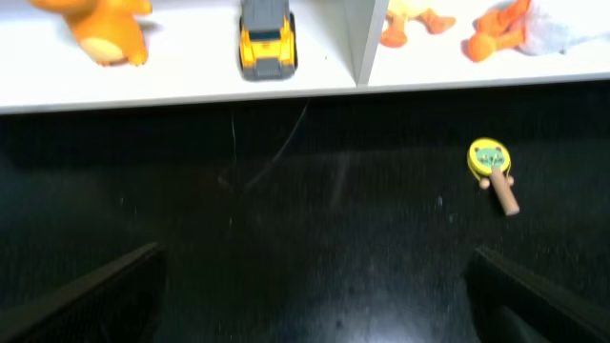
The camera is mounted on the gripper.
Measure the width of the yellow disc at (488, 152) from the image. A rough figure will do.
5 cm wide.
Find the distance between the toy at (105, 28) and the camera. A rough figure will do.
Its depth is about 30 cm.
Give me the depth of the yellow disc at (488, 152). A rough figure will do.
The camera is 40 cm from the yellow disc at (488, 152).
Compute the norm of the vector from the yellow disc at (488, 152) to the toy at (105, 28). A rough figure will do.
I'd say 47 cm.
